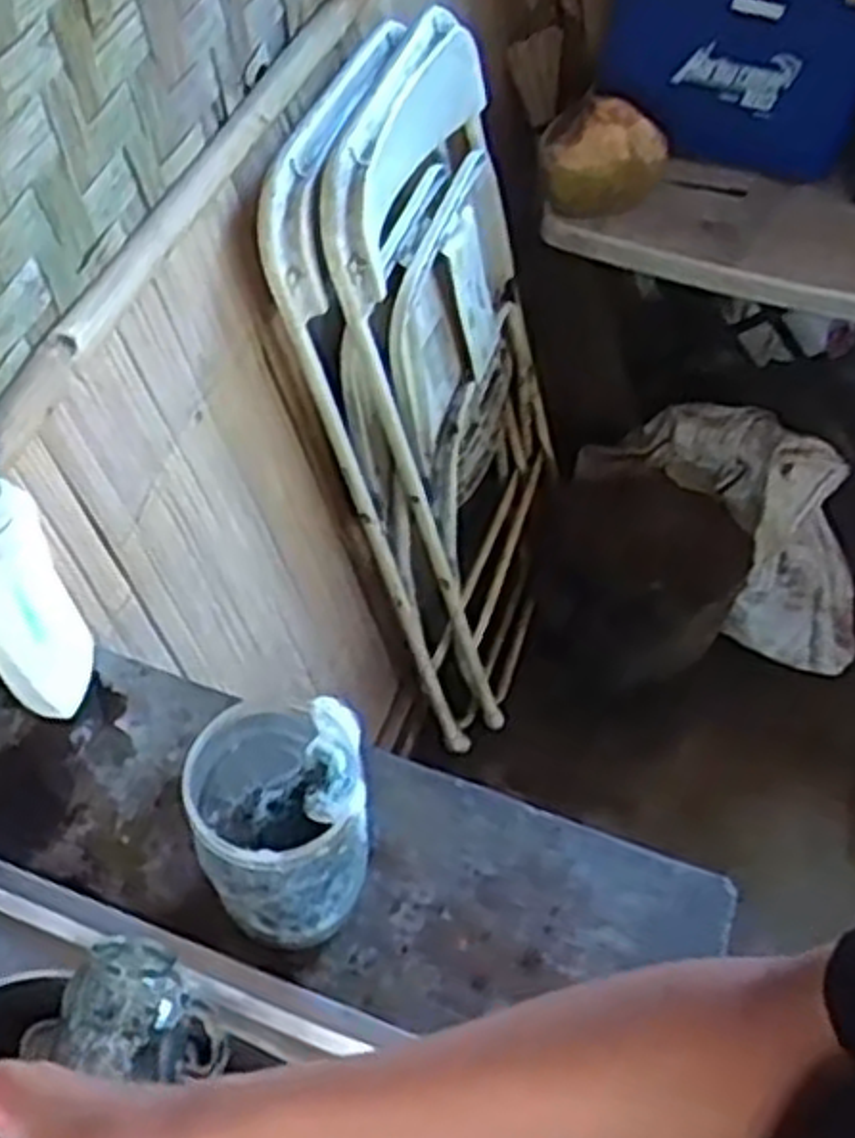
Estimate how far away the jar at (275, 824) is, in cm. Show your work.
Opposite edges: (275, 706), (275, 949)
Physical size ≈ 14.6 cm
Size in the image = 949 − 706 = 243 px
Focal length ≈ 1150 px
Distance = focal length × physical size / size in the image = 1150 × 14.6 / 243 = 69.1 cm
